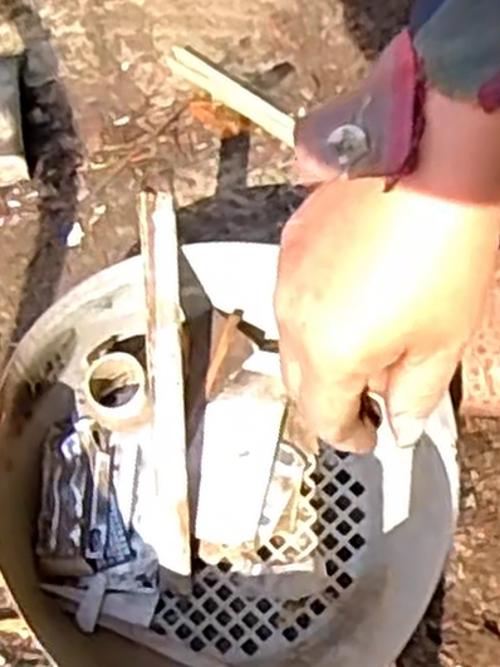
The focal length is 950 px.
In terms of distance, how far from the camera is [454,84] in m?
0.314

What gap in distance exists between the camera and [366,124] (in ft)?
1.052

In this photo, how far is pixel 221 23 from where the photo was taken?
62.9cm

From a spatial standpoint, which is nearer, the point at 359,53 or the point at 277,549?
the point at 277,549

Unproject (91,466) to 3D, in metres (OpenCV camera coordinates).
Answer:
(-0.085, 0.071, 0.504)

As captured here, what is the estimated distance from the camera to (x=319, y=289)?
34.2 cm

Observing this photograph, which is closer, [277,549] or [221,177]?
[277,549]

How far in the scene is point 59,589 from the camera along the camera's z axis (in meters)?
0.480

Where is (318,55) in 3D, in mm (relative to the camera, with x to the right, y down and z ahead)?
(40, -165, 617)

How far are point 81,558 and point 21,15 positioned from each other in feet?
1.181

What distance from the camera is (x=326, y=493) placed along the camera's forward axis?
512mm

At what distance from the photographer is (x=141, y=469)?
506mm

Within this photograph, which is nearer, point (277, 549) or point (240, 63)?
point (277, 549)

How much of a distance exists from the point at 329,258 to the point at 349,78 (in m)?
0.301

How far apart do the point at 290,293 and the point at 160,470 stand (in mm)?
154

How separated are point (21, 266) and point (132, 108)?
119mm

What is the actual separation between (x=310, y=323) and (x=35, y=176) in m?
0.309

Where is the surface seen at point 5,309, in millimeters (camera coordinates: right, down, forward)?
(-148, -14, 577)

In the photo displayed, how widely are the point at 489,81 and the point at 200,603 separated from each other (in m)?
0.299

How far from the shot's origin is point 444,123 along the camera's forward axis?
31.6 centimetres

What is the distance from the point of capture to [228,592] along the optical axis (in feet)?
1.621
